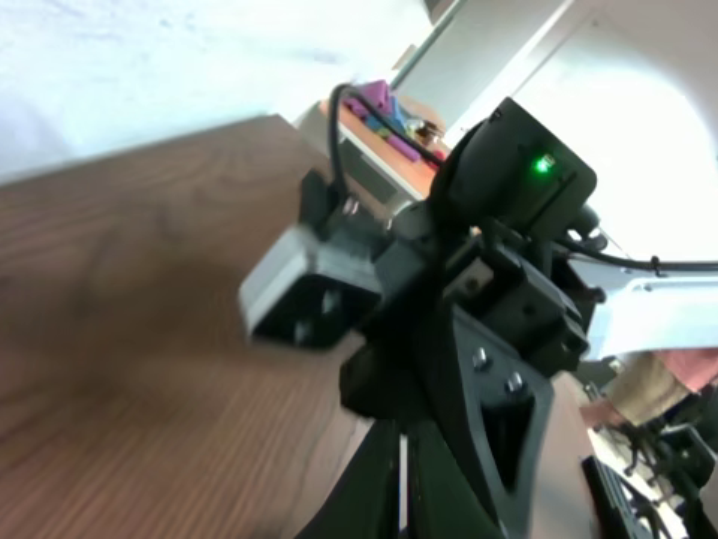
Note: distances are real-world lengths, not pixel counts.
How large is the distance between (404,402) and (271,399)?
23.3 cm

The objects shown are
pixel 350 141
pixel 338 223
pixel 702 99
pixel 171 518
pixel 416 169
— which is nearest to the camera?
pixel 338 223

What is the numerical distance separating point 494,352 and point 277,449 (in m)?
0.230

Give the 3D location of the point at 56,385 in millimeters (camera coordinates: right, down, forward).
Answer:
(-173, 67, 293)

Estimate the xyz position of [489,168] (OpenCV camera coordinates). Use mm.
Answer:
(62, -48, 227)

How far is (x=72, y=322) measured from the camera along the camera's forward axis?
331mm

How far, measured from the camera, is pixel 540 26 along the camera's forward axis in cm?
299.7

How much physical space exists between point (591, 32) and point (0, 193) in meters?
3.544

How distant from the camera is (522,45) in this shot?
10.005ft

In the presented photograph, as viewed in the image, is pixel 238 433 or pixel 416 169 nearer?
pixel 238 433

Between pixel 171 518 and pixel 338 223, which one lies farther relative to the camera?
pixel 171 518

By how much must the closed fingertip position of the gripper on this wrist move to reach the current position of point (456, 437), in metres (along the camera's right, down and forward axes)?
(0.026, 0.023, 0.066)

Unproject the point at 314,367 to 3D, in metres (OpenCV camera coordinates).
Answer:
(-0.041, 0.092, 0.463)

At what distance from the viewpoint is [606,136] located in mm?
3181

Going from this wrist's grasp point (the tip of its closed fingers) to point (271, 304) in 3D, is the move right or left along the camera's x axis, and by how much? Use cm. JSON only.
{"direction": "left", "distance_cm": 3.8}

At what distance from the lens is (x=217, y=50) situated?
0.565 metres

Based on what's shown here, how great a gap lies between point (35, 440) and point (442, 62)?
3326 mm

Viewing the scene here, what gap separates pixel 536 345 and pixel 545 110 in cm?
347.9

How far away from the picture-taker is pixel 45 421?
27.5 cm

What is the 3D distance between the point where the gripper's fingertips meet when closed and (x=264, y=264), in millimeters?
105

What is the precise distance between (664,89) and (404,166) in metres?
2.644

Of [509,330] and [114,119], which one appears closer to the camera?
[509,330]

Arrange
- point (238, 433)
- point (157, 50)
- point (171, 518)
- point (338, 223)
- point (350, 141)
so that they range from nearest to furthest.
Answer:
point (338, 223), point (171, 518), point (238, 433), point (157, 50), point (350, 141)

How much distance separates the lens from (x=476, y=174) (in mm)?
229

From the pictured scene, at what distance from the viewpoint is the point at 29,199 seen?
385 mm

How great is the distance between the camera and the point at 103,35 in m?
0.388

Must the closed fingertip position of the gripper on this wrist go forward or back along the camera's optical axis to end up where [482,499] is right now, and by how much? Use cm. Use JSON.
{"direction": "forward", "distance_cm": 5.2}
